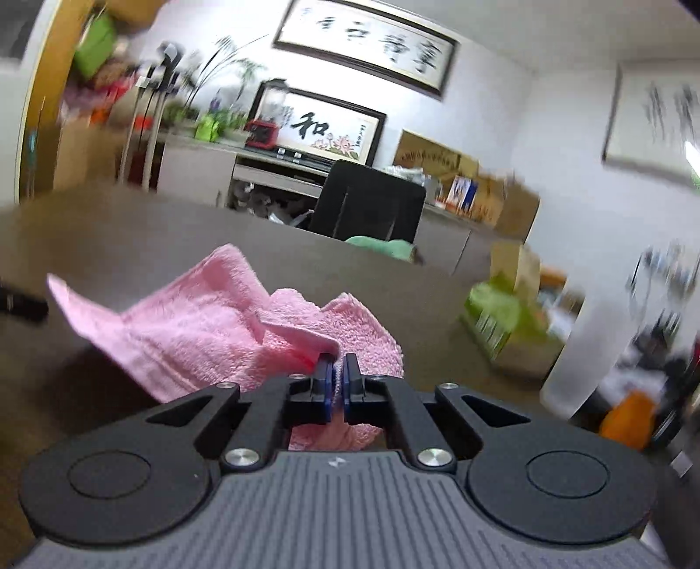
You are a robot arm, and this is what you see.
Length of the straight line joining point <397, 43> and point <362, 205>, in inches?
51.1 inches
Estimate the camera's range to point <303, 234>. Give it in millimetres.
593 millimetres
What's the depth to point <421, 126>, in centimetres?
189.2 centimetres
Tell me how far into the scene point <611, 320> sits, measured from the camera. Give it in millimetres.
242 millimetres
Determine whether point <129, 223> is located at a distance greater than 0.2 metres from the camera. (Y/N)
Y
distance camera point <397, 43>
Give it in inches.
65.1 inches
